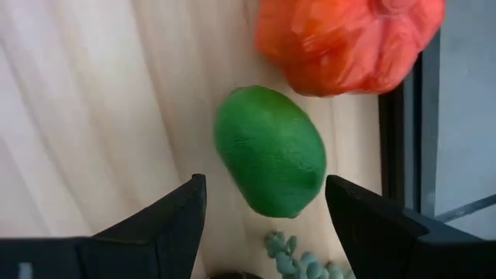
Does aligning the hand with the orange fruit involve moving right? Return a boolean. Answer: true
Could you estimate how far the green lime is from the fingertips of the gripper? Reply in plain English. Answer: The separation between the fingertips and the green lime measures 1.6 cm.
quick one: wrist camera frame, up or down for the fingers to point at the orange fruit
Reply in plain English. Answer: The gripper, to aim squarely at the orange fruit, must move in the image up.
